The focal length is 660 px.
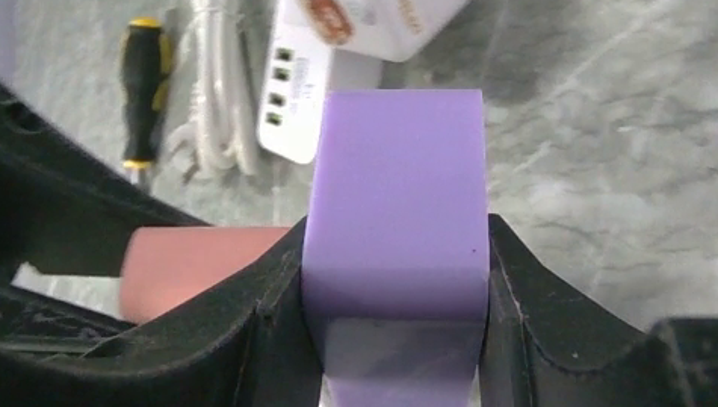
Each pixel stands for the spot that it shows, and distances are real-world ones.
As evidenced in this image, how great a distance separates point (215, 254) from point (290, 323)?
7.2 cm

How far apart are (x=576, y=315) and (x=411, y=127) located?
2.07 inches

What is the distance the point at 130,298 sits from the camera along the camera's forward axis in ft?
0.57

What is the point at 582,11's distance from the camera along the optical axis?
8.86 inches

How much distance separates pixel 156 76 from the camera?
1.503 feet

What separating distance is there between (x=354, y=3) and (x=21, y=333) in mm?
141

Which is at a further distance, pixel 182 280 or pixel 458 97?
pixel 182 280

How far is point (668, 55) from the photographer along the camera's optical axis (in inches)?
7.95

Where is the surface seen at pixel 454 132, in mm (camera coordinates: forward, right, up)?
(122, 18, 13)

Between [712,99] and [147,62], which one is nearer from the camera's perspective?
[712,99]

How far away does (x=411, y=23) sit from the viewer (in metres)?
0.23

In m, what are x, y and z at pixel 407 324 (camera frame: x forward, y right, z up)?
(0.114, 0.009, -0.020)

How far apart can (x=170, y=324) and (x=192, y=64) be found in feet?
1.25

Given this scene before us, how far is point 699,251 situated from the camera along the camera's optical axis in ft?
0.65

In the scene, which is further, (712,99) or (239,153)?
(239,153)

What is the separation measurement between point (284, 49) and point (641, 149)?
17.3cm

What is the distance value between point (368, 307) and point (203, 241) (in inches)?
3.14

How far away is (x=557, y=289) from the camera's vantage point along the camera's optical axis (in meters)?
0.10

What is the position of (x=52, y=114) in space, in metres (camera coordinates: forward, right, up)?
(0.656, -0.291, 0.087)

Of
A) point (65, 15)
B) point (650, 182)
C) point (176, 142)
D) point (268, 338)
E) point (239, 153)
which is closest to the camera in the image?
point (268, 338)

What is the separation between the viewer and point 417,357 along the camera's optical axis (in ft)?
0.41

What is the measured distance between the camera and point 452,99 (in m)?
0.13

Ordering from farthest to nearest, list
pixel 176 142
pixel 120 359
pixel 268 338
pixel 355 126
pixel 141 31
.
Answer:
pixel 141 31 → pixel 176 142 → pixel 355 126 → pixel 268 338 → pixel 120 359
